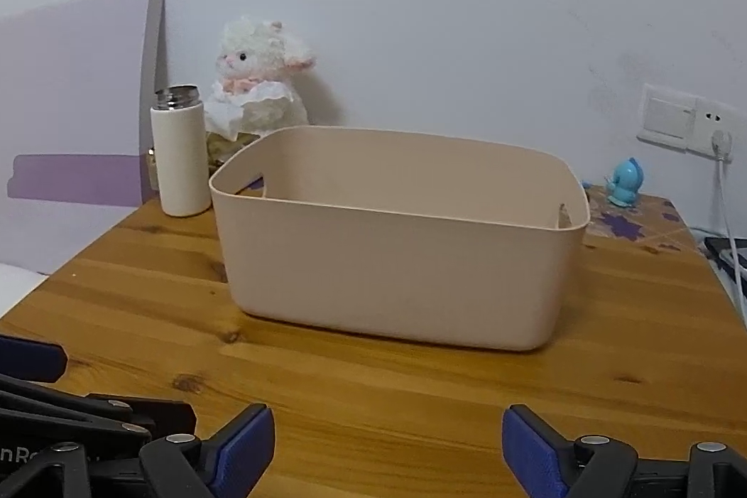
the bin, width
Measure in cm. Just the number.
Answer:
26.8
I want to know how far the plush lamb is from the camera. Measure in cm. Just the number.
Answer:
68.3
Okay, the wall socket versus the bin: which one's closer to the camera?
Answer:
bin
